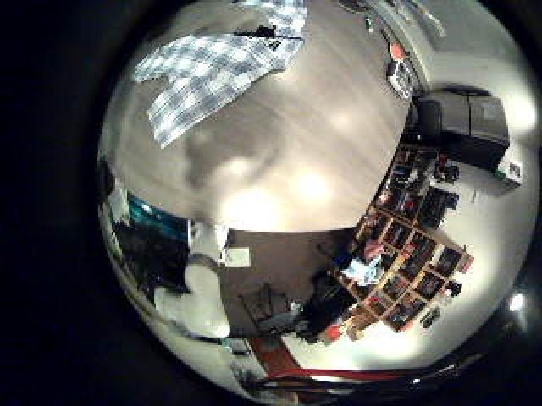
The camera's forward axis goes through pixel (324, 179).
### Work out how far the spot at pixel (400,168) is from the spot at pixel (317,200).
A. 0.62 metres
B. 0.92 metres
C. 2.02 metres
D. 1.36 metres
C. 2.02 metres

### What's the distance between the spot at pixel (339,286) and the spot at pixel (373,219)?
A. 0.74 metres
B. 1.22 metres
B. 1.22 metres

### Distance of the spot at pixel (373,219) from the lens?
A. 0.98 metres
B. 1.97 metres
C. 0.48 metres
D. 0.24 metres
B. 1.97 metres

